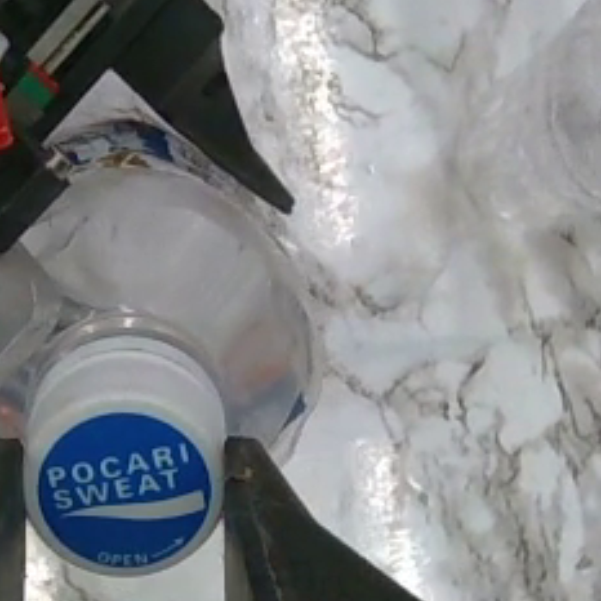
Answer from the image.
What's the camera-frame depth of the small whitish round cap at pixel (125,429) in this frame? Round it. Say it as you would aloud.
Thirteen centimetres.
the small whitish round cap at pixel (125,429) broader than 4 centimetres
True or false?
False.
